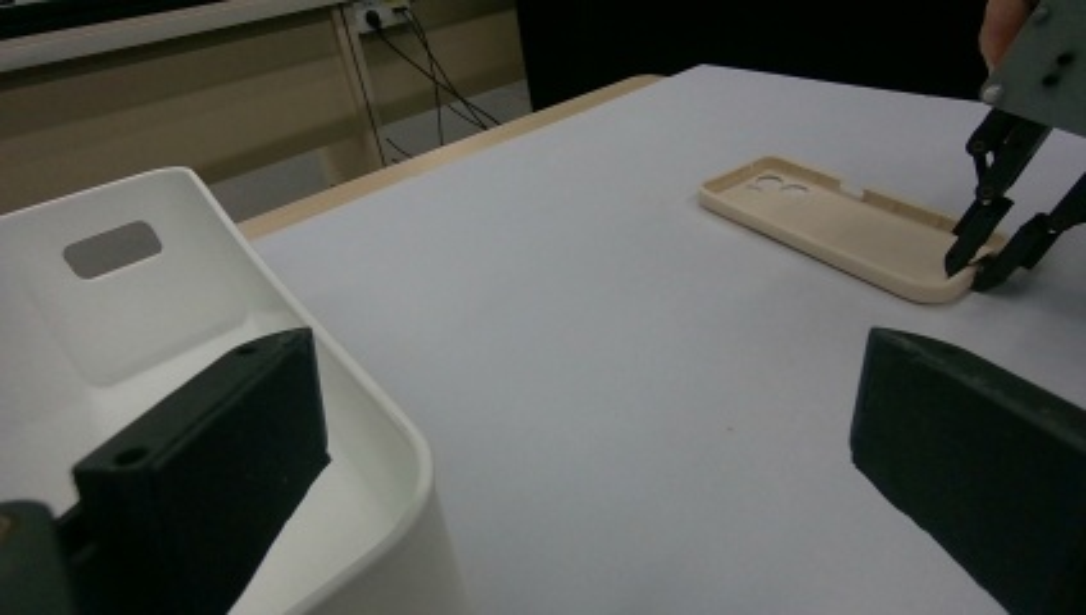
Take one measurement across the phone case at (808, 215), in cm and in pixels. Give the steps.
True span ≈ 17.5 cm
Endpoints: (707, 180), (973, 273)
Span in pixels = √((973 − 707)² + (273 − 180)²) = 282 px
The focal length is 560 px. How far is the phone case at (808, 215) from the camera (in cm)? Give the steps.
Depth = focal length × true span / span in pixels = 560 × 17.5 / 282 = 34.8 cm
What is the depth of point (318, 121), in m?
1.592
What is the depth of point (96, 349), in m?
0.290
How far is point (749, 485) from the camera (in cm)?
21.3
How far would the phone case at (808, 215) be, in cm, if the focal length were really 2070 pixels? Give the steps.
Depth = focal length × true span / span in pixels = 2070 × 17.5 / 282 = 128.5 cm
